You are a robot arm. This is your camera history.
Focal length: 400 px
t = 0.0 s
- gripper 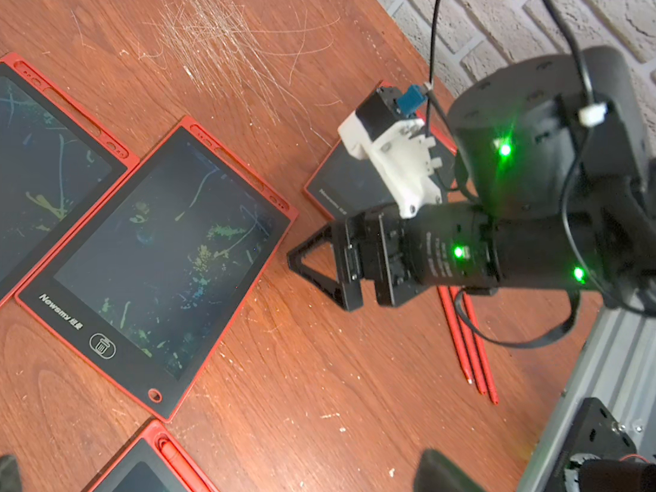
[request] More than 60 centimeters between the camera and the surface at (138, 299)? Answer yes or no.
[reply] no
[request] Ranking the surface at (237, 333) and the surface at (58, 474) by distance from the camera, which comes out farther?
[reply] surface at (237, 333)
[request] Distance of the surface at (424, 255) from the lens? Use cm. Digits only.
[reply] 30.9
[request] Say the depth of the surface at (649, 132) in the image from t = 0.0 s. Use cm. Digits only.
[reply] 56.0
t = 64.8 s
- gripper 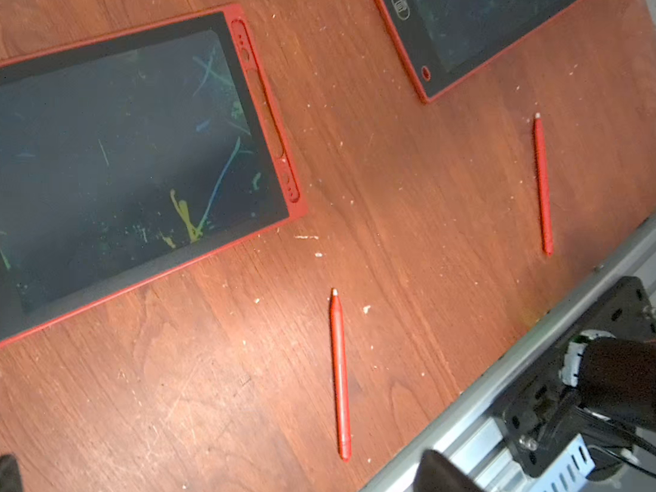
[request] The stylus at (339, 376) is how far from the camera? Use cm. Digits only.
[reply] 30.7
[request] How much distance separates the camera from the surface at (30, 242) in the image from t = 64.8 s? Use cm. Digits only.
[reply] 20.0
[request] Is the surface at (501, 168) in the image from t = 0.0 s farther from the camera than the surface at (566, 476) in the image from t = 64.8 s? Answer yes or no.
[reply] no
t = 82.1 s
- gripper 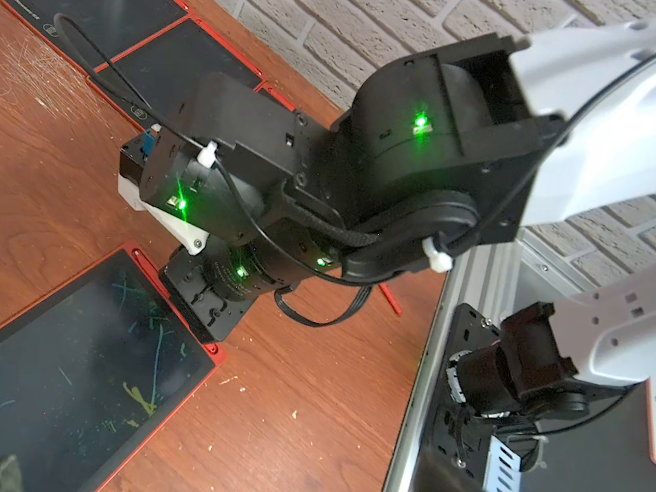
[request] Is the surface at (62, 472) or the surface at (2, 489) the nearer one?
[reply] surface at (2, 489)
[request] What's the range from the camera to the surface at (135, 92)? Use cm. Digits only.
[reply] 42.9
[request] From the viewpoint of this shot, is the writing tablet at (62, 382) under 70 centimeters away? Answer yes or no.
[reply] yes
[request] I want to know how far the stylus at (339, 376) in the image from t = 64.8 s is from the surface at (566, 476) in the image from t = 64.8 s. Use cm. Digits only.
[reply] 24.8
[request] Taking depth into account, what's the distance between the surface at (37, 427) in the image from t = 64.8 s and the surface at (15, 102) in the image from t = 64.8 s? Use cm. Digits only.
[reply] 18.2
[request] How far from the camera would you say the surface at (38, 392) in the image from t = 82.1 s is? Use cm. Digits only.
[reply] 26.7
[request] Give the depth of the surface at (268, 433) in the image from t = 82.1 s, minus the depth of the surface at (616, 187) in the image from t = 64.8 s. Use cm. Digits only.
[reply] -10.3
